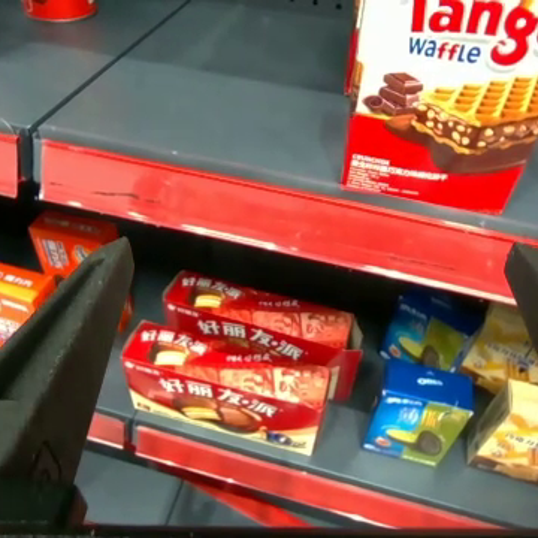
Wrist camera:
the wafer box @ <248, 395> overall length	22.9 cm
the waffle box @ <467, 60> observed depth	23.1 cm
